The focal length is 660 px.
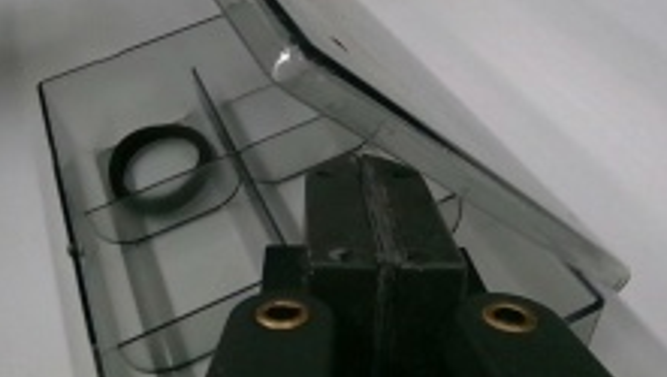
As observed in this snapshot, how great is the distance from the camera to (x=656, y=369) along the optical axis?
20.0 cm

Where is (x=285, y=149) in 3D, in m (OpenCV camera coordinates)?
(-0.019, -0.015, 0.254)

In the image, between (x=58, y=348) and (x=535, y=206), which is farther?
(x=58, y=348)

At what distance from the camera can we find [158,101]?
283 millimetres

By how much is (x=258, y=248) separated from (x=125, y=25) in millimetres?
187

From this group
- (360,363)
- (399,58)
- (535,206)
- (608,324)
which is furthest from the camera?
(399,58)

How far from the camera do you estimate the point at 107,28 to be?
1.188 ft

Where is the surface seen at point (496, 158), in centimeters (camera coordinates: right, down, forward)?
(6.3, -1.2, 26.1)

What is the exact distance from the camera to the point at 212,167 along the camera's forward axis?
0.260 m

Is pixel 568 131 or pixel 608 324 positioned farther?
pixel 568 131

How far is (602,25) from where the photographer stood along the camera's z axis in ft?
1.011

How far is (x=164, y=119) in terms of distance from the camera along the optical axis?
0.292 meters

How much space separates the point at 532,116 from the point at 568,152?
0.076ft

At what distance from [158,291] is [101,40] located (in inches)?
7.03

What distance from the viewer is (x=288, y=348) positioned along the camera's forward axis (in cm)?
6.3

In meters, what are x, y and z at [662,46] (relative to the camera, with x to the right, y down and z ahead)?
(0.144, -0.063, 0.294)

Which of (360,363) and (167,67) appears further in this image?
(167,67)

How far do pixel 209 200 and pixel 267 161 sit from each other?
0.029 metres

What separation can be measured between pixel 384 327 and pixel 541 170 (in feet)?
0.642

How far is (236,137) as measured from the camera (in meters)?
0.287

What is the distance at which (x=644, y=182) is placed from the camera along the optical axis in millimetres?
245

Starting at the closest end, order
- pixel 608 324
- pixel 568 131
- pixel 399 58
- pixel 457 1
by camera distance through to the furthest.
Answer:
1. pixel 608 324
2. pixel 568 131
3. pixel 399 58
4. pixel 457 1

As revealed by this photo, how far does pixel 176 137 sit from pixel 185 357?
104 millimetres
